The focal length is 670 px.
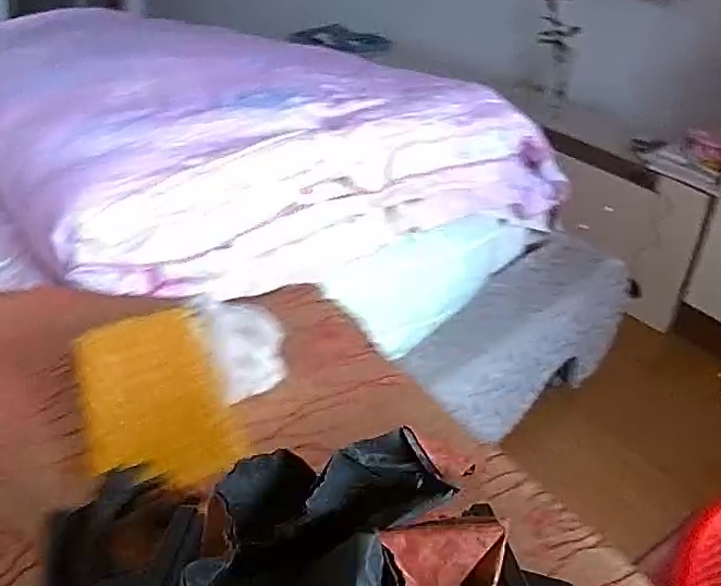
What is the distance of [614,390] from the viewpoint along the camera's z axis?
1.37 metres

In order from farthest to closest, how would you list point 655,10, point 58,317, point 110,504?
point 655,10
point 58,317
point 110,504

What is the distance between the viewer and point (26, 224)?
703mm

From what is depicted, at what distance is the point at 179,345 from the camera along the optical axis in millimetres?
291

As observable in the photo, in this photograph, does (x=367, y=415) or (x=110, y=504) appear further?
(x=367, y=415)

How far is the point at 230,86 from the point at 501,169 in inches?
17.38

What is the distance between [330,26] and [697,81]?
159.1 cm

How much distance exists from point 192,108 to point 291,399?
24.38 inches

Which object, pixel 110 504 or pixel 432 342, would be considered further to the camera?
pixel 432 342

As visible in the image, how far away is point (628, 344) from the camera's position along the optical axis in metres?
1.54

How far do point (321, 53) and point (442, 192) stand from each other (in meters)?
0.57

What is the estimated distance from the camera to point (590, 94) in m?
1.99

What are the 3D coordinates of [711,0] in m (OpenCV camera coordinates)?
(0.990, -0.846, 1.587)

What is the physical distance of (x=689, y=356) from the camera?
1.53m

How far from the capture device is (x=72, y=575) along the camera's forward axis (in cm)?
16.6

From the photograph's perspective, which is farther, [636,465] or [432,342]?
[636,465]

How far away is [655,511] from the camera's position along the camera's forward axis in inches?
42.41

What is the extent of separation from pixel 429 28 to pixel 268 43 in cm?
112.3

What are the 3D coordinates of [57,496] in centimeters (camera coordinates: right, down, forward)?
(-13.2, 8.7, 26.2)

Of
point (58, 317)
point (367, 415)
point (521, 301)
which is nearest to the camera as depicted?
point (367, 415)

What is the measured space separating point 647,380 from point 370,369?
123.1cm

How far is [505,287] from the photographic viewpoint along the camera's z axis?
1110mm

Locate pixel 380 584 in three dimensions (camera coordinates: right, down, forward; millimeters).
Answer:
(3, 39, 84)
